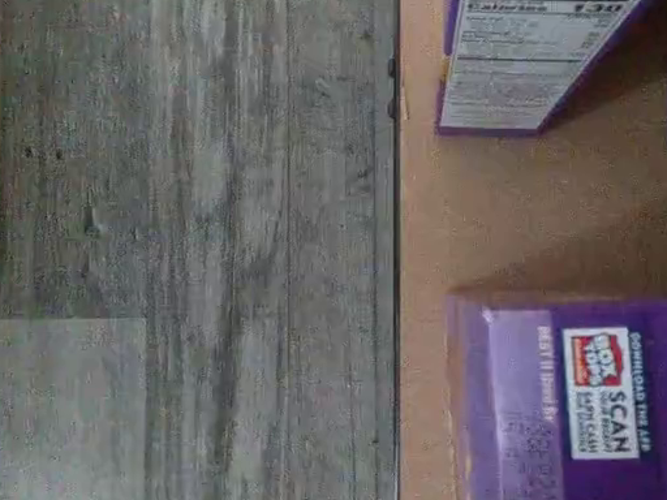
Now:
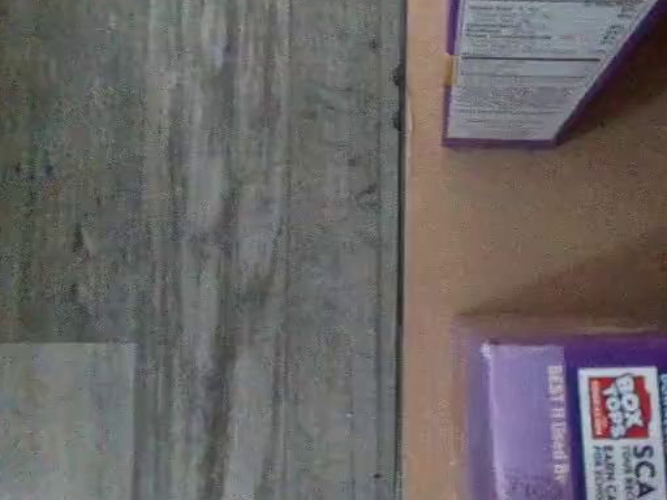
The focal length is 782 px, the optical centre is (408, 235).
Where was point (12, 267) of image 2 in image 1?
[25, 248]
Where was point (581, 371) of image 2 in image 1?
[565, 331]
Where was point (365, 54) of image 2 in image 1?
[359, 45]
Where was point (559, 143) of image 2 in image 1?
[543, 131]
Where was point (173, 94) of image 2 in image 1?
[176, 82]
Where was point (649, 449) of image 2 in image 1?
[622, 395]
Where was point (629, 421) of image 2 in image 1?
[605, 371]
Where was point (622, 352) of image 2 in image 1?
[599, 315]
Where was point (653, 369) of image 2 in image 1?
[624, 329]
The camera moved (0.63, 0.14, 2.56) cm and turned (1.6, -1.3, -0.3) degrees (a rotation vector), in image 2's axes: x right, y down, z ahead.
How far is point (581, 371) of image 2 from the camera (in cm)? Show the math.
Match in image 1: (565, 331)
Lens distortion: small
With the camera's turn undone = (565, 331) rotated by (-1.6, 1.3, 0.3) degrees = (584, 355)
Shift in y = 355 − 371 = -16 px
Pixels from centre = 355 − 235 = 120 px
Depth = (focal length × move down − pixels from centre × move ahead) ÷ shift = (782 × 0.14 − 120 × 2.56) ÷ (-16) = (109.48 − 307.2) ÷ (-16) = -197.72 ÷ (-16) = 12.4 cm
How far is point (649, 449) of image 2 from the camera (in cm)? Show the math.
Match in image 1: (622, 395)
Lens distortion: small
With the camera's turn undone = (622, 395) rotated by (-1.6, 1.3, 0.3) degrees = (642, 420)
Shift in y = 420 − 449 = -29 px
Pixels from centre = 420 − 235 = 185 px
Depth = (focal length × move down − pixels from centre × move ahead) ÷ shift = (782 × 0.14 − 185 × 2.56) ÷ (-29) = (109.48 − 473.6) ÷ (-29) = -364.12 ÷ (-29) = 12.6 cm
